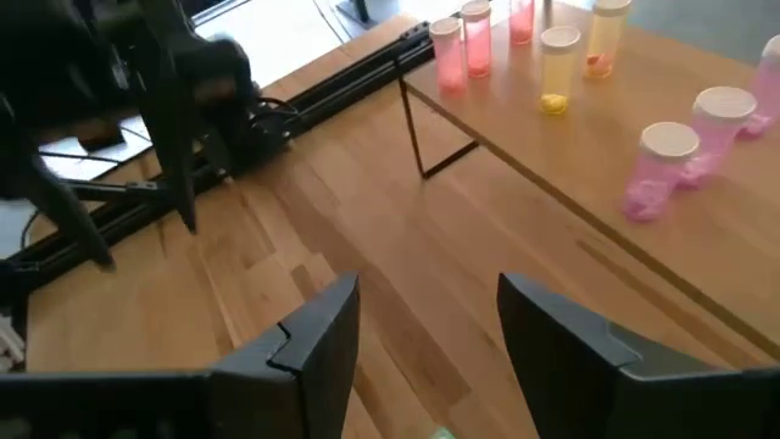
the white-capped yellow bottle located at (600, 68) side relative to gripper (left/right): right
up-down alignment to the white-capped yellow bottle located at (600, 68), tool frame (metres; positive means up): +0.059
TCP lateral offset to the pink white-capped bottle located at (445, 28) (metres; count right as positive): +0.027
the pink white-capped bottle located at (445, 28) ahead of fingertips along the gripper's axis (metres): 0.259
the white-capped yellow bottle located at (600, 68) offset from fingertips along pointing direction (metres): 0.264
